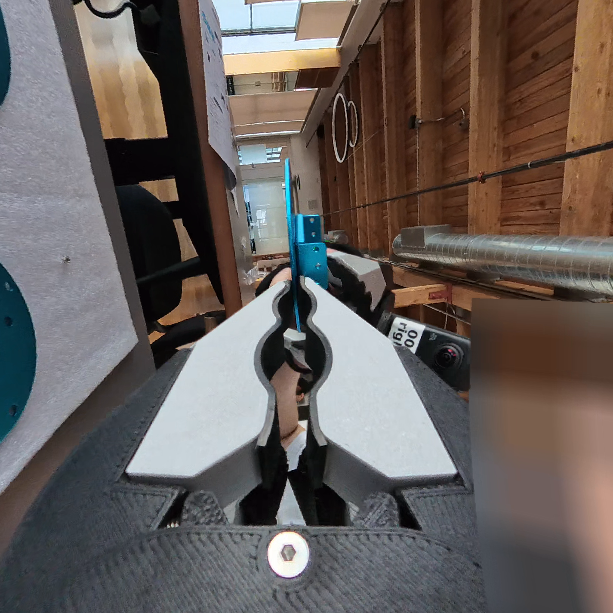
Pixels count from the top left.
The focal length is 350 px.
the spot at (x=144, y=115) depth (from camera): 112.8 inches
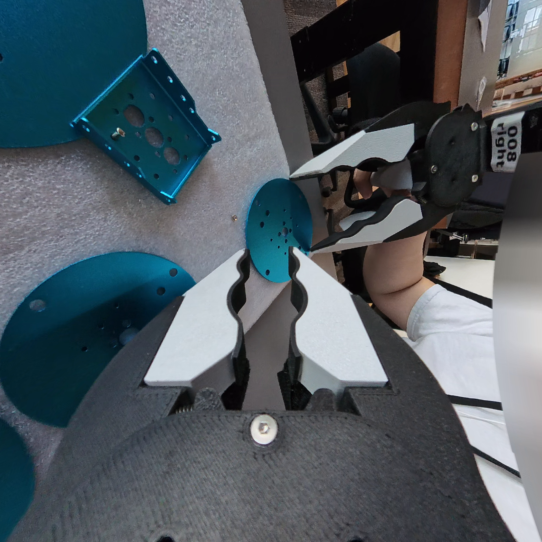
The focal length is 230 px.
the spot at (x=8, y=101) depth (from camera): 2.9 inches
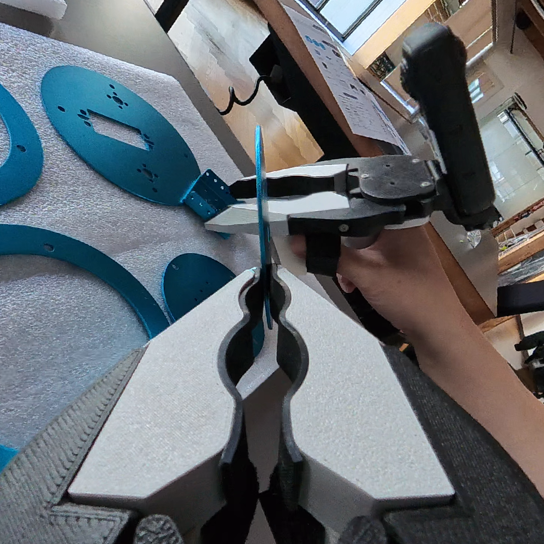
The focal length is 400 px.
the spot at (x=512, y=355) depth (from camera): 173.1 inches
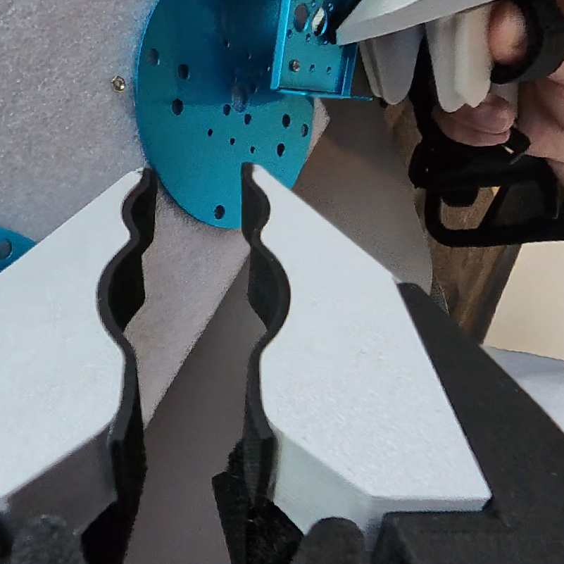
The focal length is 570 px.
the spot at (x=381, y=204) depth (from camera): 10.5 inches
